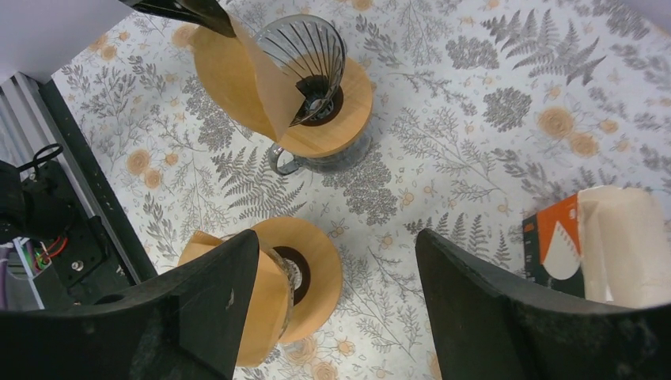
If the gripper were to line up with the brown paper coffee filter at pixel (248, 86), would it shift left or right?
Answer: Left
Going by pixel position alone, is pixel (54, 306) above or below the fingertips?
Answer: Below
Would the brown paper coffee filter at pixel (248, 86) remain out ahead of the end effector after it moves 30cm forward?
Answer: Nope
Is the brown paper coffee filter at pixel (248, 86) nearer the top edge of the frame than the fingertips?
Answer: Yep
